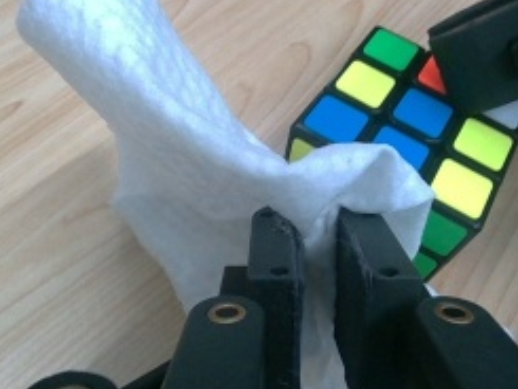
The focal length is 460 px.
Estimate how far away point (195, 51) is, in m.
0.213
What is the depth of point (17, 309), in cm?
14.7
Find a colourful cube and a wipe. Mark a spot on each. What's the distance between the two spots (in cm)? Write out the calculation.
Colourful cube: at (383, 104), depth ≈ 13.0 cm
Wipe: at (111, 41), depth ≈ 7.2 cm
Offset across the image ≈ 5.7 cm
Depth offset = 13.0 − 7.2 = 5.8 cm
Straight-line distance = √(offset across the image² + depth offset²) = √(5.7² + 5.8²) = 8.1 cm
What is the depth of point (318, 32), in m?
0.229
